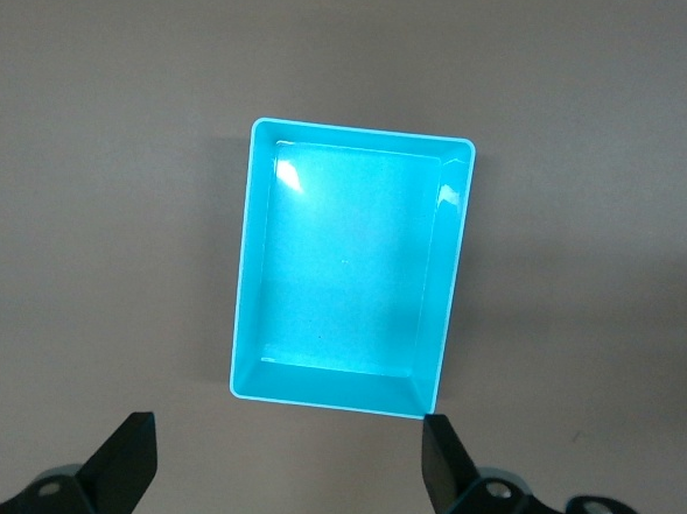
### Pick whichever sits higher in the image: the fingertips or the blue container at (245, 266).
the blue container at (245, 266)

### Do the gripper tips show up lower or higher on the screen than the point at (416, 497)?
higher

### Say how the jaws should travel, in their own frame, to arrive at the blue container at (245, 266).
left: 74 millimetres; up: 34 millimetres; forward: 367 millimetres

